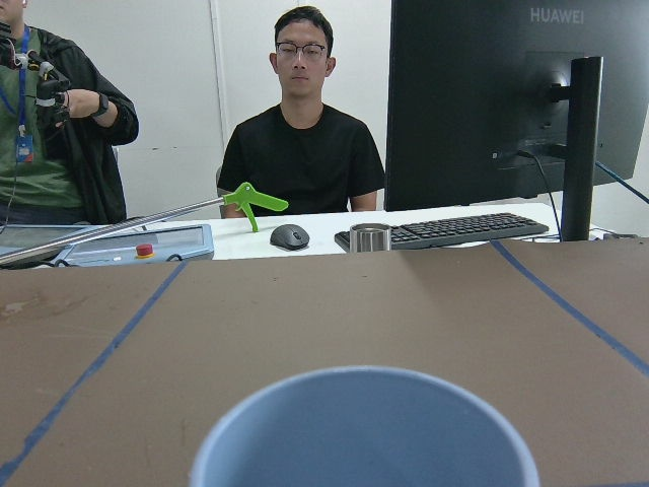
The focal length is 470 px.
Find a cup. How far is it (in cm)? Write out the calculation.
Pixel: (368, 237)
Opposite edges: (350, 237), (389, 237)
Span in the image = 389 - 350 = 39 px
Real span ~ 5.4 cm
Distance = focal length * real span / span in the image = 470 * 5.4 / 39 = 65.1 cm
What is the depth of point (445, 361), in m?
0.348
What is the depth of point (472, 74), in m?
0.648
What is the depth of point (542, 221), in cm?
107.6
